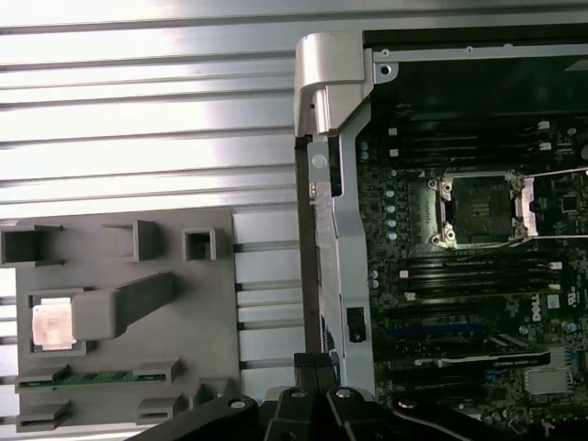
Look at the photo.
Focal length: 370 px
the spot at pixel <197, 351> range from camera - 363 millimetres
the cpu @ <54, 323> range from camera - 345 millimetres
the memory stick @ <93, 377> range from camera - 348 millimetres
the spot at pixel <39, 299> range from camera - 350 millimetres
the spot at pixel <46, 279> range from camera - 362 millimetres
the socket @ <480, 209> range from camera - 356 millimetres
